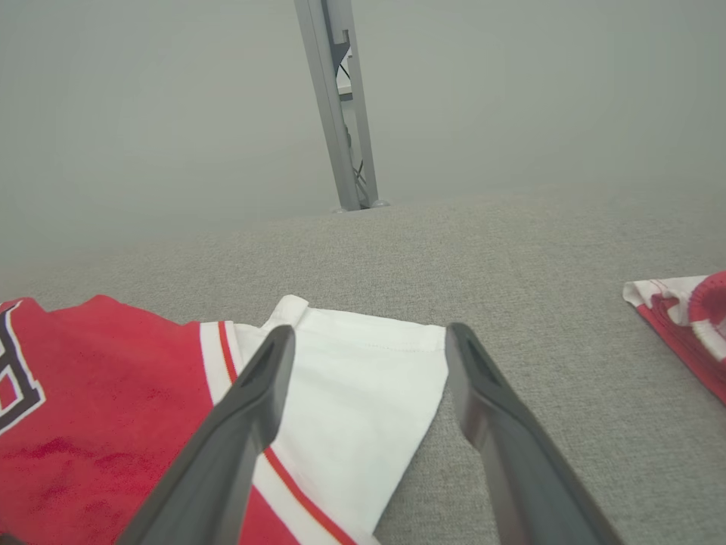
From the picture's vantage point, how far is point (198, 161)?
635 millimetres

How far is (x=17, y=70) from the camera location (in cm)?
54.5

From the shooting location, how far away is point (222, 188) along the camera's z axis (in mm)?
663

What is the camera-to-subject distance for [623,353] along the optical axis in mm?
183

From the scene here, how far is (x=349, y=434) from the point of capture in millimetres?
161

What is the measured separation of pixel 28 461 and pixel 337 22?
594 millimetres

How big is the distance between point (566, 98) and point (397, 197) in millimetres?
307

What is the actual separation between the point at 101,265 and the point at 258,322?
238mm

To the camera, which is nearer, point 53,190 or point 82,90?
point 82,90

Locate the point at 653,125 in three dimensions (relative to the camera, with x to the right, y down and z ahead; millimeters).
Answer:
(468, -237, 586)

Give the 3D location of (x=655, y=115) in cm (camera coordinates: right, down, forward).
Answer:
(46.4, -24.9, 57.8)

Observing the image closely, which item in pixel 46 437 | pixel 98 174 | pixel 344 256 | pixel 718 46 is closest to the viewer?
pixel 46 437

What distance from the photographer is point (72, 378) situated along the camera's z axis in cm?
15.6

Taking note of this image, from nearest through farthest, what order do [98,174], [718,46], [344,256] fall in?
[344,256] < [718,46] < [98,174]

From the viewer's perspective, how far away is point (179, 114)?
592 mm

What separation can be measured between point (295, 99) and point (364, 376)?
0.523 metres

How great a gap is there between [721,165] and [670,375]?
0.690 metres

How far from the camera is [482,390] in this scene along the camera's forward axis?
3.20 inches

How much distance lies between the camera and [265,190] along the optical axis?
2.195 ft

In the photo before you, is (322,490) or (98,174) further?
(98,174)

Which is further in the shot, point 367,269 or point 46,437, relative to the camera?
point 367,269

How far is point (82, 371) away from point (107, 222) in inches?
25.97

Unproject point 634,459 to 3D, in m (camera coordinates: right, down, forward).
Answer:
(0.106, 0.073, 0.143)
